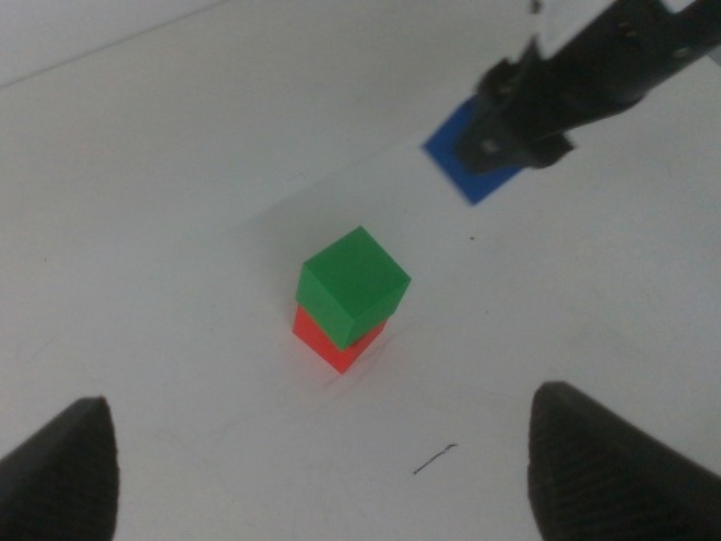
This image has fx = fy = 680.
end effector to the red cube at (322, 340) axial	326 mm
